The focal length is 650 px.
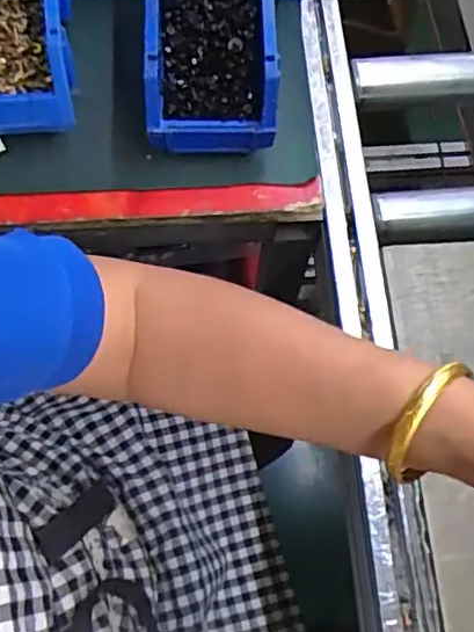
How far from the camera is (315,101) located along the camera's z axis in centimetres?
58.7

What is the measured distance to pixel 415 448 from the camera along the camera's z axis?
275mm

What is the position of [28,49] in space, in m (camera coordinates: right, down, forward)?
(-0.172, -0.220, 0.533)

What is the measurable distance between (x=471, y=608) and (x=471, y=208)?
327 mm

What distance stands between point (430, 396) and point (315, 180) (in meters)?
0.293

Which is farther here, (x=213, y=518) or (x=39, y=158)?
(x=213, y=518)

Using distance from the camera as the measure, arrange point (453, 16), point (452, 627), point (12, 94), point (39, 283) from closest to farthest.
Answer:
point (39, 283) < point (452, 627) < point (12, 94) < point (453, 16)

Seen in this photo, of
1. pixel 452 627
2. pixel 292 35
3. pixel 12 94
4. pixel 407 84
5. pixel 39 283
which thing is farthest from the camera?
pixel 407 84

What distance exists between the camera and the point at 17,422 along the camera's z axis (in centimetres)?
60.3

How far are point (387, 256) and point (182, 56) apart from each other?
0.768 feet

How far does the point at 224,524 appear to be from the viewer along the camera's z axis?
65.1 centimetres

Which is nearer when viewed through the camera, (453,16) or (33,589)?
(33,589)

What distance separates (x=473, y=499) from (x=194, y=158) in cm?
33.7

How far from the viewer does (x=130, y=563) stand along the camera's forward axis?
0.537m

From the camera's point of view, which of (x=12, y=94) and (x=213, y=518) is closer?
(x=12, y=94)

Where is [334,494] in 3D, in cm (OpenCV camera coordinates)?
(17.9, 32.9, 119.2)

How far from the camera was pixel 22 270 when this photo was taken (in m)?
0.321

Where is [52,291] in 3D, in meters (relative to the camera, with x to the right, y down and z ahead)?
(-0.094, -0.012, 0.330)

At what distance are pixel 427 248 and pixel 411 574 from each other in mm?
254

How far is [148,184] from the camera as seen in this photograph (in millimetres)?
529

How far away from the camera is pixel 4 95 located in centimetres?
50.1

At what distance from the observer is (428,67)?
0.628m

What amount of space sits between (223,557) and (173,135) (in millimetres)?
406
